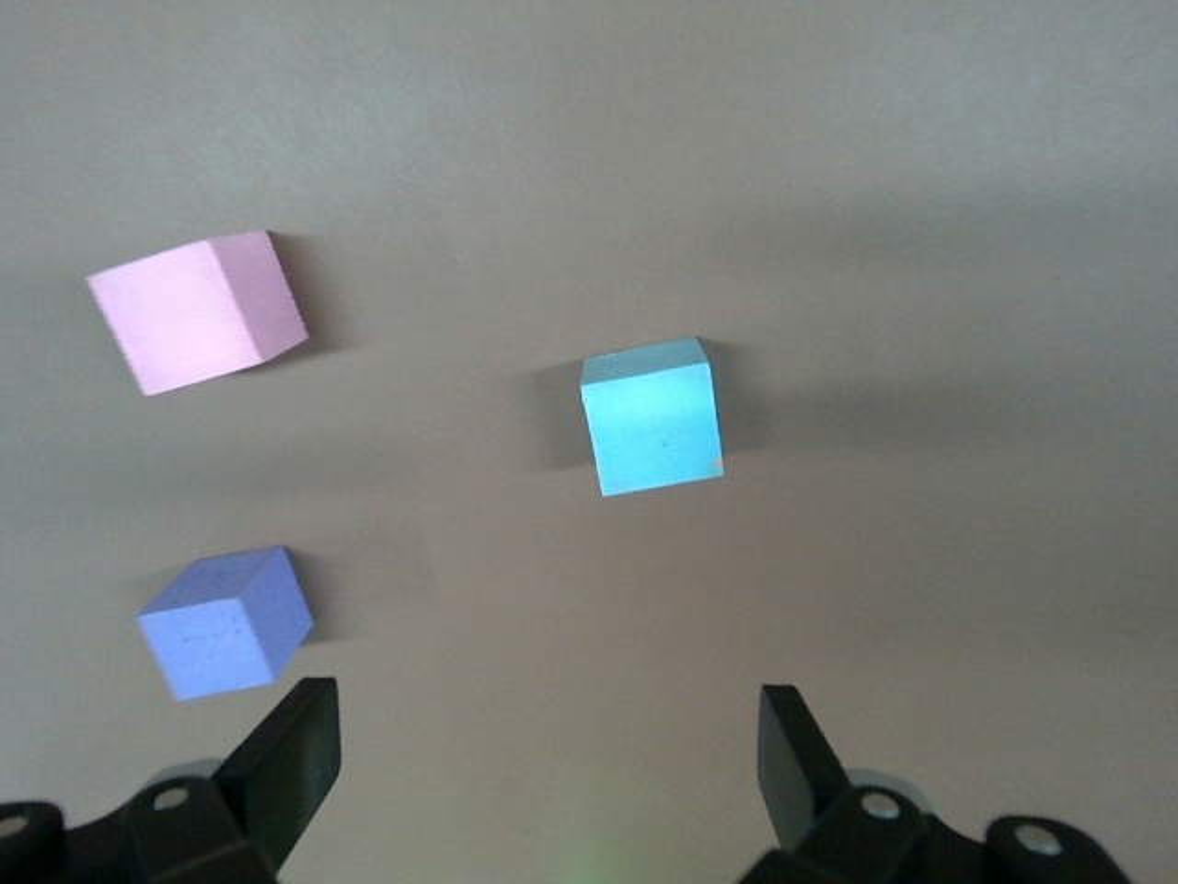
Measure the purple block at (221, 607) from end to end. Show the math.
True size ≈ 8.3 cm
Opposite edges: (210, 559), (242, 690)
Apparent size = √((242 - 210)² + (690 - 559)²) = 135 px
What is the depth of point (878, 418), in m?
0.403
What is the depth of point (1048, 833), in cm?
9.5
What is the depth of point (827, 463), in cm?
41.4
